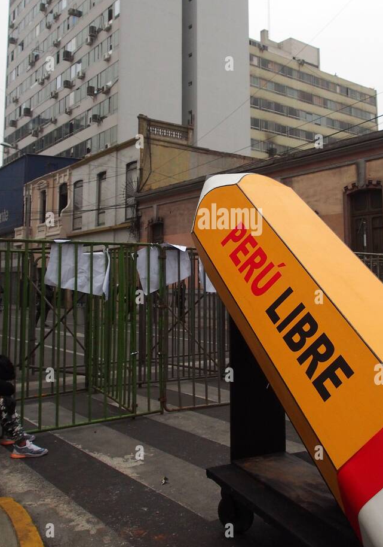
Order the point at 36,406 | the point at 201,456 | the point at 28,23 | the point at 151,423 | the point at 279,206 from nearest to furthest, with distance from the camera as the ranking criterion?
1. the point at 279,206
2. the point at 201,456
3. the point at 151,423
4. the point at 36,406
5. the point at 28,23

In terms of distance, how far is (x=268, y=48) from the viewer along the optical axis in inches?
2492

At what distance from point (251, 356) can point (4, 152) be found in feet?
223

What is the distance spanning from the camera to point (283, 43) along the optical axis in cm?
6687

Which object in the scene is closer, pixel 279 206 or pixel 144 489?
pixel 279 206

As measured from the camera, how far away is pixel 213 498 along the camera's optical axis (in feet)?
15.0

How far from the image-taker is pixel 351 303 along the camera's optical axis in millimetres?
2751

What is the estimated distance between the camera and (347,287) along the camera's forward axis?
289 centimetres

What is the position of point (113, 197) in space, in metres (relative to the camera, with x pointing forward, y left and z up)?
(30.78, 4.60, 4.52)

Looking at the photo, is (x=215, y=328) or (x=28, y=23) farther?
(x=28, y=23)

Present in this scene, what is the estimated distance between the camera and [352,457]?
93.8 inches

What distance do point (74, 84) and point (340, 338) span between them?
4938 cm

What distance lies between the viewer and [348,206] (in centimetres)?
1772

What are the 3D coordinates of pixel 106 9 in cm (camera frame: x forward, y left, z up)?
(4292, 710, 2212)

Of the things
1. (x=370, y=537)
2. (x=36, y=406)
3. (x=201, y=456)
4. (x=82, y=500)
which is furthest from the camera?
(x=36, y=406)

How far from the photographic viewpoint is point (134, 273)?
7498 millimetres

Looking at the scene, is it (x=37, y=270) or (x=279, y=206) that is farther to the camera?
(x=37, y=270)

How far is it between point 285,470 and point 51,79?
180ft

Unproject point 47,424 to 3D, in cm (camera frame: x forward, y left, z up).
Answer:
(715, 190, -200)

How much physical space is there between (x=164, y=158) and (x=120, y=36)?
675 inches

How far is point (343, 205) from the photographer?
1778 centimetres

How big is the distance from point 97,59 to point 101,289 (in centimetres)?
4146

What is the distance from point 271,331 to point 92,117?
4280 cm
